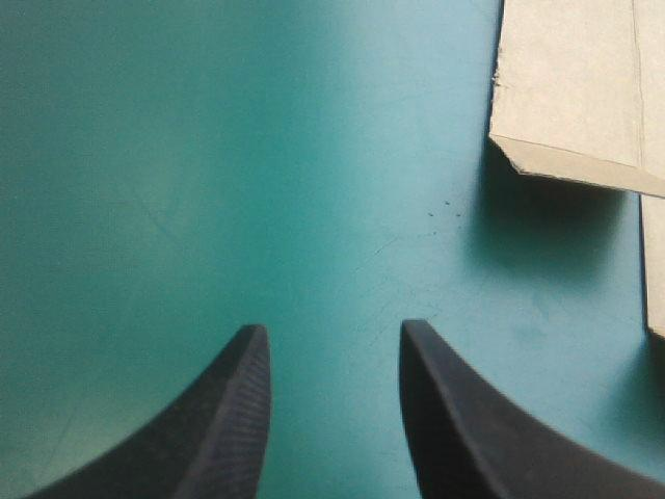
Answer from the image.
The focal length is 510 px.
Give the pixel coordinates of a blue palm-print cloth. Blue palm-print cloth not found
Along the viewing direction, how far away is the point at (270,256)? Say it as you would aloud. Twelve inches
Locate the box with one point. (570,94)
